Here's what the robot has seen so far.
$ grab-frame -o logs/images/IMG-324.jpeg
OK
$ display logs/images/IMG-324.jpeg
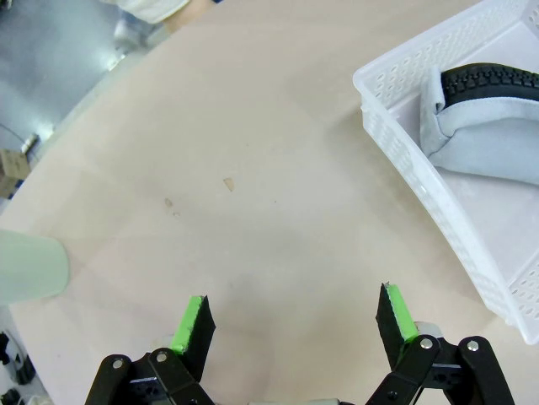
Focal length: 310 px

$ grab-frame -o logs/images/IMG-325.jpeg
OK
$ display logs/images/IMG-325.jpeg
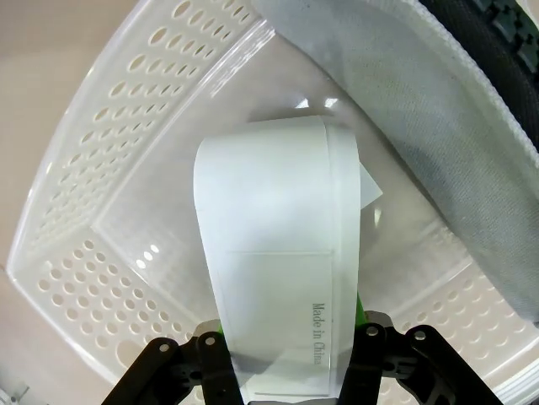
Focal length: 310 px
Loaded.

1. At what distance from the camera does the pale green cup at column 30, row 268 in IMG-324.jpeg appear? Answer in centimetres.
Roughly 23.2 centimetres
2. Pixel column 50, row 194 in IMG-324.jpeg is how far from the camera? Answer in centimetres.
Roughly 30.9 centimetres
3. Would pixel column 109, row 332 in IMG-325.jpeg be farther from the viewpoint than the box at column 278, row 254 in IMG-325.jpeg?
Yes
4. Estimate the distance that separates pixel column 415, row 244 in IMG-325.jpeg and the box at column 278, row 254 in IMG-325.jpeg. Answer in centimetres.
Roughly 11.8 centimetres
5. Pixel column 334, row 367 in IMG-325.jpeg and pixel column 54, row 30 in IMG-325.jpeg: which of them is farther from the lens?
Pixel column 54, row 30 in IMG-325.jpeg
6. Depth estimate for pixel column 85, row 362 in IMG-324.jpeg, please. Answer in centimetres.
Roughly 27.1 centimetres
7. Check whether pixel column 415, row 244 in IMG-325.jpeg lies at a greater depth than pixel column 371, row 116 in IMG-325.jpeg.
Yes
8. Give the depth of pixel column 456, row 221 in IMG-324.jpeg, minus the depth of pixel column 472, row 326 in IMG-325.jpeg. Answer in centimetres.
-2.5 centimetres
